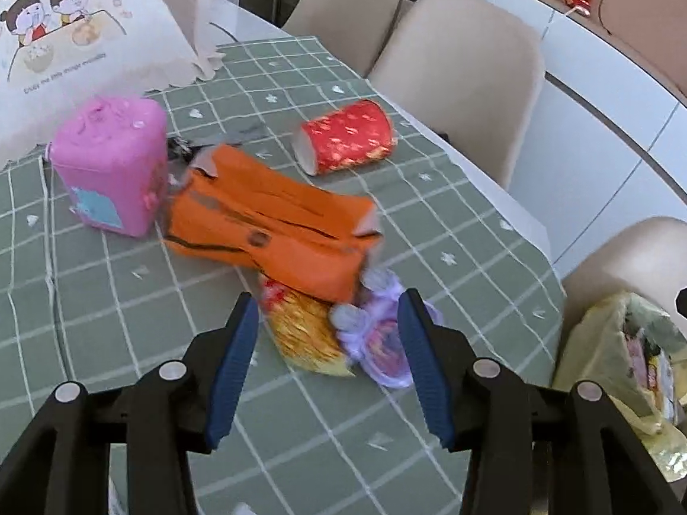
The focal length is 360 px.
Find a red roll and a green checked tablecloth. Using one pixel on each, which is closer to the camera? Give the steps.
Red roll: at (347, 135), depth ~ 33.5 cm
Green checked tablecloth: at (32, 310), depth ~ 21.1 cm
Depths: 21.1 < 33.5
Answer: green checked tablecloth
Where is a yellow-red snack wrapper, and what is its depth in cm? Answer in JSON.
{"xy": [304, 334], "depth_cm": 22.2}
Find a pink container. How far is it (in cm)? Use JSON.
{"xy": [109, 168], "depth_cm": 21.2}
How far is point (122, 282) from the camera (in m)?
0.25
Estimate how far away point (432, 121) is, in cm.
97.3
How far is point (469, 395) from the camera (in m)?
0.07
